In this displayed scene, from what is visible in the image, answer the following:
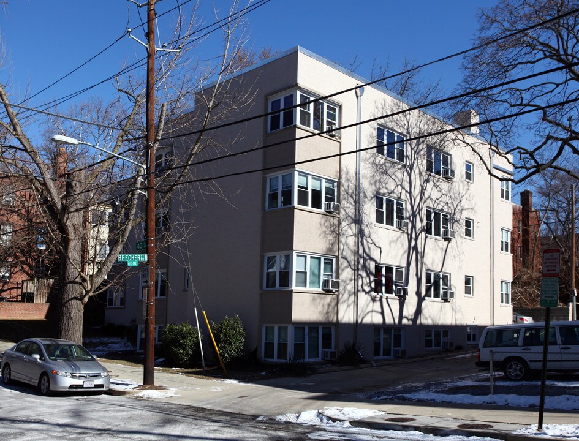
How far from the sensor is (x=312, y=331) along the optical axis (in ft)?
75.2

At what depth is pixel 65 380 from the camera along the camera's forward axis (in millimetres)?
15039

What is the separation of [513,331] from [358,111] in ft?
40.4

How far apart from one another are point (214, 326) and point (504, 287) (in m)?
20.5

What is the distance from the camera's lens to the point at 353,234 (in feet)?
81.2

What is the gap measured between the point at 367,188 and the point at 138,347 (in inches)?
553

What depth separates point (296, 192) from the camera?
22.5 m

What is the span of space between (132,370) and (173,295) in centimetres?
687

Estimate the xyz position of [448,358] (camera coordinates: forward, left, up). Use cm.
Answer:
(2725, -739, -643)

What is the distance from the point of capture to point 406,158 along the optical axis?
2850 cm

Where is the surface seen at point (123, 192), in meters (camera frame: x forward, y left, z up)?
(29.28, 8.31, 1.43)

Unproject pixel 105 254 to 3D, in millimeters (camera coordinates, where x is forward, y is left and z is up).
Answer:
(26375, 8311, -1532)

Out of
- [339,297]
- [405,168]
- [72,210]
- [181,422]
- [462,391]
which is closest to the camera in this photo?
[181,422]

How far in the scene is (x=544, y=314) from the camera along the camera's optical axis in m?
40.6

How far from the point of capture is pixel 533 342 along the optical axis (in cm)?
1644

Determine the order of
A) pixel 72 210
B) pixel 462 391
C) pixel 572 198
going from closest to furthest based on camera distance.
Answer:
1. pixel 462 391
2. pixel 72 210
3. pixel 572 198

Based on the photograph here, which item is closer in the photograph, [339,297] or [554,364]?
[554,364]

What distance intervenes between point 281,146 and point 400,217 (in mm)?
7789

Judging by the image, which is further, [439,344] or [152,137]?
[439,344]

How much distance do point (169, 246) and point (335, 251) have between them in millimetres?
8808

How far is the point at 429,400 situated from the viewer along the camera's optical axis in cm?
1445

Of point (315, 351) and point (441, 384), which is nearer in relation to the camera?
point (441, 384)

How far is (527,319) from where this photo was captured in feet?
114
